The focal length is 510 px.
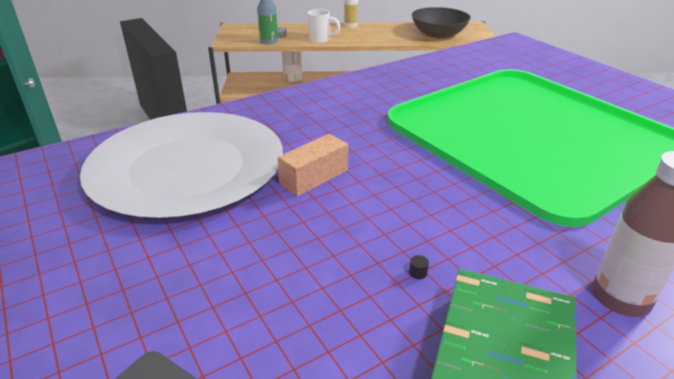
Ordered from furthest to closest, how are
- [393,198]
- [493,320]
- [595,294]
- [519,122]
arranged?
[519,122], [393,198], [595,294], [493,320]

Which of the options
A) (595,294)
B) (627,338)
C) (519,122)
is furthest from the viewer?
(519,122)

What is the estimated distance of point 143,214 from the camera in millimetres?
520

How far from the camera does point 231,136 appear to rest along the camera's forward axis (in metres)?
0.67

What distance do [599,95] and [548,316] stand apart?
53.8cm

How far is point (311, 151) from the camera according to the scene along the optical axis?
0.58 m

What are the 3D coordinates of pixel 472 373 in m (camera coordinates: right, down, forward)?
(0.091, 0.124, 0.344)

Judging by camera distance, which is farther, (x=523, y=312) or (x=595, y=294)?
(x=595, y=294)

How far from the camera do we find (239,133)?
0.67 meters

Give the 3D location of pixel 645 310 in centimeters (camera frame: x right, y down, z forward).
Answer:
(26.0, 10.2, 42.9)

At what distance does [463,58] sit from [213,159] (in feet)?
1.71

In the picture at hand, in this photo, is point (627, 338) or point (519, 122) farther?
point (519, 122)

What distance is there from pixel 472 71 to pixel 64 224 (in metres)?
0.67

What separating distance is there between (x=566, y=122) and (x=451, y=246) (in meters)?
0.33

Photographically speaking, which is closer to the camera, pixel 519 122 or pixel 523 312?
pixel 523 312

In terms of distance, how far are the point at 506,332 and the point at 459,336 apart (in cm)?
3.5

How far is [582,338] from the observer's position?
415 millimetres

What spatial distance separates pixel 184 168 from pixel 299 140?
15.4 cm

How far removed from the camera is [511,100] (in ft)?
2.53

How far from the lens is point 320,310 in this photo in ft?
1.44

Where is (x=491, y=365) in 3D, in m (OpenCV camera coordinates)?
(0.106, 0.121, 0.349)

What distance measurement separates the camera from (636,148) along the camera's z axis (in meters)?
0.66

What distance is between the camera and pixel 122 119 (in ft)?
8.74
